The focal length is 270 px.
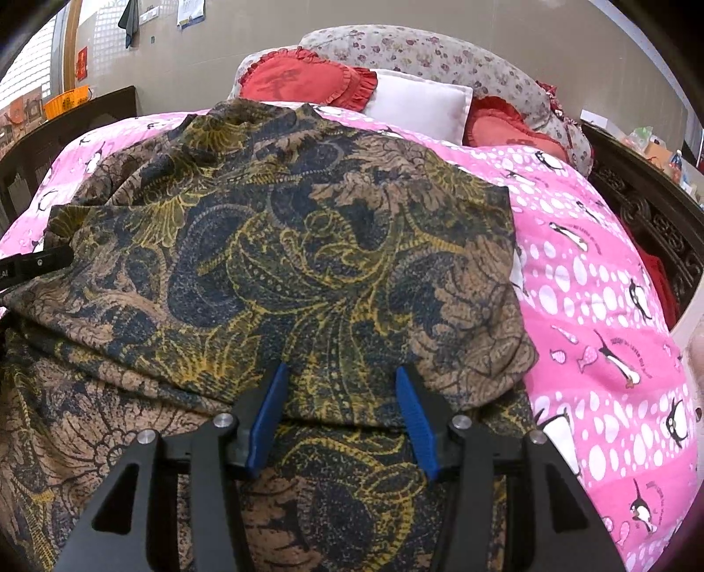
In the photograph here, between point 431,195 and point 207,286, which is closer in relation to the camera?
point 207,286

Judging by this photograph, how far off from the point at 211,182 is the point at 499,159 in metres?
0.396

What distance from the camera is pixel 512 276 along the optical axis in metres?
0.168

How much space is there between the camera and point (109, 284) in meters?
0.123

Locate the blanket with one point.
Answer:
(593, 286)

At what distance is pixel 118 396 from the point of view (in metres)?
0.087

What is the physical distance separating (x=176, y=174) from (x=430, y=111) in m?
0.649

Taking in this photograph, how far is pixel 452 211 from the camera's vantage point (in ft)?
0.514

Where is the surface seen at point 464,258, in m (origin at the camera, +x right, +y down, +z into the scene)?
(0.068, -0.023, 0.137)

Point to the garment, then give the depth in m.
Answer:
[286, 246], 0.141 m

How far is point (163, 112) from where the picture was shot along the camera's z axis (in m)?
1.009

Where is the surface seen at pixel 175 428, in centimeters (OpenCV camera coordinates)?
(-6.8, 5.2, 8.6)

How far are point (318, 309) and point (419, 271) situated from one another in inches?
2.17

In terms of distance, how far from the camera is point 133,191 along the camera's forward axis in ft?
0.565

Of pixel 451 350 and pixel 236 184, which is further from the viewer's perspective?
pixel 236 184

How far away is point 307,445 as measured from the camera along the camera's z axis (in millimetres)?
94

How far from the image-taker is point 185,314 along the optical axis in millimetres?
117

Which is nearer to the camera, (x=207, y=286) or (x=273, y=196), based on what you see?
(x=207, y=286)

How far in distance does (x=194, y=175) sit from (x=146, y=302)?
125 millimetres
